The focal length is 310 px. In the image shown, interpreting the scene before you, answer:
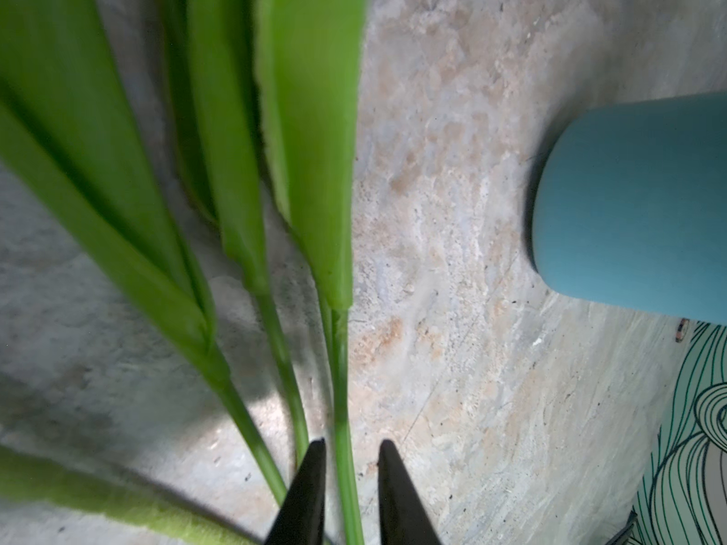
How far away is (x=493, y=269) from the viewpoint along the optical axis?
0.172 m

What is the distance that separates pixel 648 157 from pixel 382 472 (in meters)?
0.159

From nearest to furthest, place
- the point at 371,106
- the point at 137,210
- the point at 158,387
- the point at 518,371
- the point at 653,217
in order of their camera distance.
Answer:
the point at 137,210
the point at 158,387
the point at 371,106
the point at 653,217
the point at 518,371

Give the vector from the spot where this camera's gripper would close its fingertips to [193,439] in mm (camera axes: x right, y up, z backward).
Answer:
(-52, 1, -2)

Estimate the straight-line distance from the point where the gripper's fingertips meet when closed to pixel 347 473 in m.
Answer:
0.048

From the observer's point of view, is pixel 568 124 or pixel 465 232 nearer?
pixel 465 232

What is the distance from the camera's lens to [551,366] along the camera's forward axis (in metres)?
0.241

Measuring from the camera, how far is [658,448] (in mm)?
593

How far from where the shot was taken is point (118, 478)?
0.279ft

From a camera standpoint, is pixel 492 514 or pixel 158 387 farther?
pixel 492 514

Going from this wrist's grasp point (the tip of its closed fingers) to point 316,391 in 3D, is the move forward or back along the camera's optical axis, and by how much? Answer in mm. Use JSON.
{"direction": "forward", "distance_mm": 26}

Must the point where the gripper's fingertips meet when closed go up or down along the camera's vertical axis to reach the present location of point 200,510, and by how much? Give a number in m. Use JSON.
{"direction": "down", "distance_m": 0.024}

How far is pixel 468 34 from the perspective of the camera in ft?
0.423

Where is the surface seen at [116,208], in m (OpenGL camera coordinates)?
(-0.051, 0.012, -0.061)

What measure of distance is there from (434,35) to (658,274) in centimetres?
13.5

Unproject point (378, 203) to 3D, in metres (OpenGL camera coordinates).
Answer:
(0.006, 0.025, -0.120)

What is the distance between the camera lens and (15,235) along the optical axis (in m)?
0.066

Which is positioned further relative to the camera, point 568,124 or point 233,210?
point 568,124

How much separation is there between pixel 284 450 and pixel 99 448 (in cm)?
5.9

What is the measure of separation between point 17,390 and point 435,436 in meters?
0.172

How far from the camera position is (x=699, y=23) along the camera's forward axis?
267 millimetres

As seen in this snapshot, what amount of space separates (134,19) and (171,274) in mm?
56

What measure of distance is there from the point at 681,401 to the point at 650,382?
0.796ft

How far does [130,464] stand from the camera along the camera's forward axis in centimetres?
8.7

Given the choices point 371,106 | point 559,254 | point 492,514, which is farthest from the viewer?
point 492,514

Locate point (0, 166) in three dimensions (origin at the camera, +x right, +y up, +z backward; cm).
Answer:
(-7.8, 2.1, -6.3)

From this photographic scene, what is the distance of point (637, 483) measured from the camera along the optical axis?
53.9 cm
